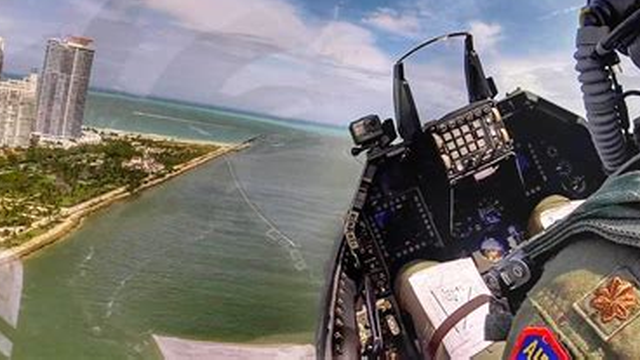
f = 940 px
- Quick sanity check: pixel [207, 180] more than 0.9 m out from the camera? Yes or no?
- Yes
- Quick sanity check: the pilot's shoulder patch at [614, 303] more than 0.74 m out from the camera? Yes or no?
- Yes
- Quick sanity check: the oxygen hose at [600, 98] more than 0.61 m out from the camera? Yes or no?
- Yes
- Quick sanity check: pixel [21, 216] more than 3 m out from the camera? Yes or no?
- No
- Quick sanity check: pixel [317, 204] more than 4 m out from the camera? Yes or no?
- No
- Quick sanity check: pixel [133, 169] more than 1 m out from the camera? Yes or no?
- Yes
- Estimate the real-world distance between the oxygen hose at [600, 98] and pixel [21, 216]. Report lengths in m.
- 0.98 m
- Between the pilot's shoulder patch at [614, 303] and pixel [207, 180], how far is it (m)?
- 0.98 m
